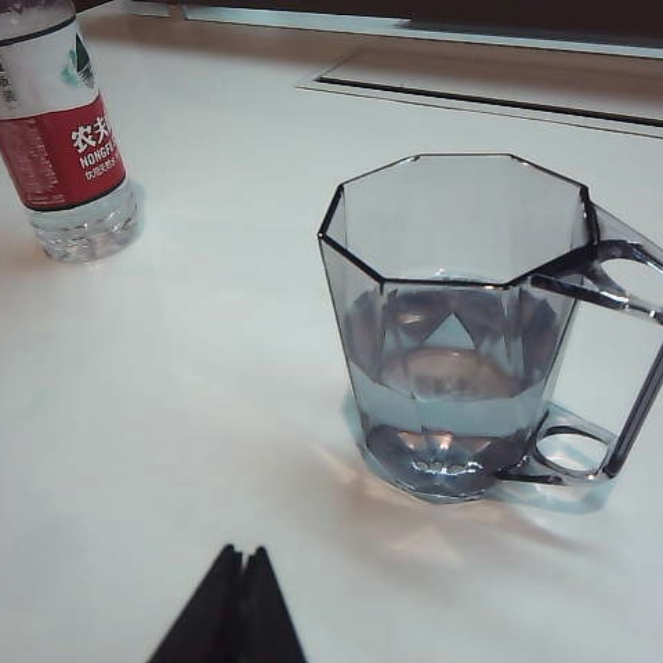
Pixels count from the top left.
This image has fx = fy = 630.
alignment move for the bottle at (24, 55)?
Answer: Left 13.6 cm, then up 3.4 cm
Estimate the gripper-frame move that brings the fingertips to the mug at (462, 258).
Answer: Right 6.5 cm, then down 2.0 cm, then forward 15.6 cm
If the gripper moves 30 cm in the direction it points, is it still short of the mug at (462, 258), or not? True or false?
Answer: False
